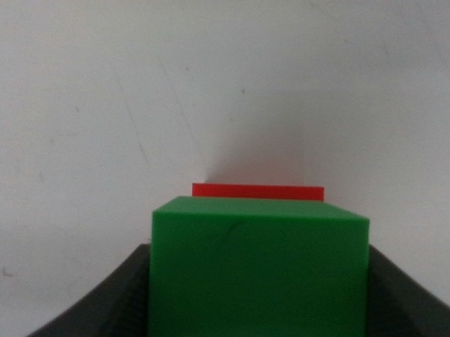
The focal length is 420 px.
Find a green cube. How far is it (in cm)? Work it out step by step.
Pixel: (259, 260)
Edges: (150, 266), (366, 271)
Size in pixels = √((366 − 150)² + (271 − 266)²) = 216 px
True size ≈ 5.3 cm
Distance = focal length × true size / size in pixels = 420 × 5.3 / 216 = 10.3 cm
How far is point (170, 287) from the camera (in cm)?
10.6
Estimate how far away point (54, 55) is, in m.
0.21
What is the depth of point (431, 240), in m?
0.20
